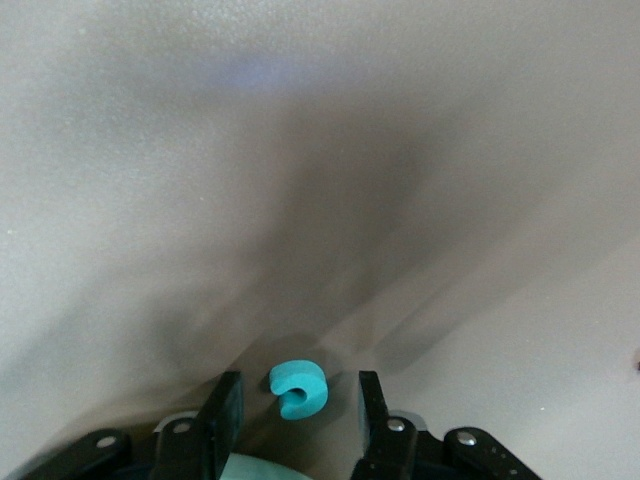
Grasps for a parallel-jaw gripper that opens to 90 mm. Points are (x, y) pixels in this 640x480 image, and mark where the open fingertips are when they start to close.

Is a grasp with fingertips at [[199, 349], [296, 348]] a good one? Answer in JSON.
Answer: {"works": false, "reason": "misses"}

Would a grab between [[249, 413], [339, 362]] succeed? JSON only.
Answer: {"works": false, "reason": "slips"}

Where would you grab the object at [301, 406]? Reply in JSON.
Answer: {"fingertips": [[237, 394], [358, 385]]}

